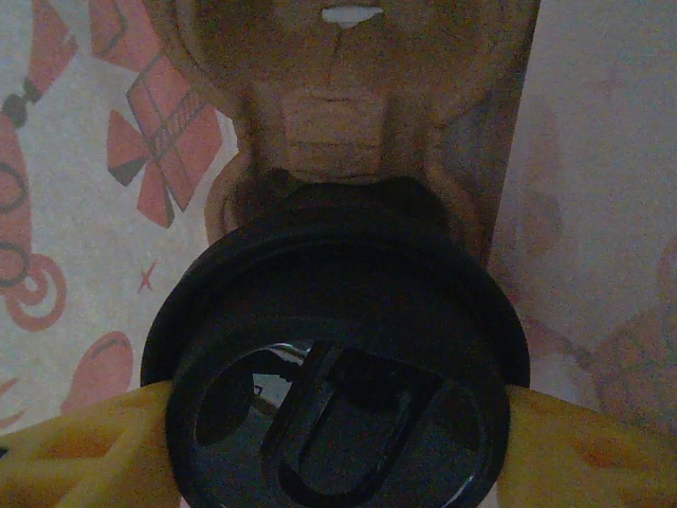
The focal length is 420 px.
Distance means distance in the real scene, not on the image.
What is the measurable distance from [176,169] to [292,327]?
0.293ft

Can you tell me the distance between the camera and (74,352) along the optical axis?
9.9 cm

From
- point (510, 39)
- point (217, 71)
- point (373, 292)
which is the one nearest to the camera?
point (373, 292)

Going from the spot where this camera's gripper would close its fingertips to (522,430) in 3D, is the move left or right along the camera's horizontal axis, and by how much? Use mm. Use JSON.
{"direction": "right", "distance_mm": 32}

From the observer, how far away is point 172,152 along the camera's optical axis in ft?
0.431

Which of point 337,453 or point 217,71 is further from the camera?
point 217,71

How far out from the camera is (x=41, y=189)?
88 millimetres

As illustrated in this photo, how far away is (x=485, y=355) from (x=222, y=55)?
0.116 metres

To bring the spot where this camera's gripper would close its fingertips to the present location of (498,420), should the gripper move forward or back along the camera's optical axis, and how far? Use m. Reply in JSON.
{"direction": "back", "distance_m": 0.019}

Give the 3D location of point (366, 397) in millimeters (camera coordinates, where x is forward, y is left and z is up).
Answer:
(76, -5, -26)

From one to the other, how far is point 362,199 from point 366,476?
0.253 feet

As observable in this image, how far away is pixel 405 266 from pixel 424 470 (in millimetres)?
41

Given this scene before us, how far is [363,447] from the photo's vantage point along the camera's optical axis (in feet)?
0.263

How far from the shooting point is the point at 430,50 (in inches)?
4.93

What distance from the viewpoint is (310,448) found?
0.263 feet

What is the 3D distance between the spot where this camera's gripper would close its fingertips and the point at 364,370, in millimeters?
25

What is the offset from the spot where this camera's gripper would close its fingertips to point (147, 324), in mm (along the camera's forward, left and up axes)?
(31, 58, 12)

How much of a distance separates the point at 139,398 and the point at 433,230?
0.216ft

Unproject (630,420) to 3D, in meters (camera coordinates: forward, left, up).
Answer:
(0.071, -0.051, -0.029)

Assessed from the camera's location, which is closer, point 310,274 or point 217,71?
point 310,274

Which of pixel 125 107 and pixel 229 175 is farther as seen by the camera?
pixel 229 175

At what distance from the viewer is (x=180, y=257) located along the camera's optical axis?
5.47 inches

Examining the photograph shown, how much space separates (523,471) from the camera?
74 millimetres

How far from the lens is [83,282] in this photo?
0.100 metres

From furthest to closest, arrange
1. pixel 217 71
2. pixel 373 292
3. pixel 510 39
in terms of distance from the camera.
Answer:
pixel 217 71 → pixel 510 39 → pixel 373 292

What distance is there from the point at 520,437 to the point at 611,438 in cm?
1.4

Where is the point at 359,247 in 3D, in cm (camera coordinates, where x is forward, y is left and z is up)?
(7.8, -0.4, 0.1)
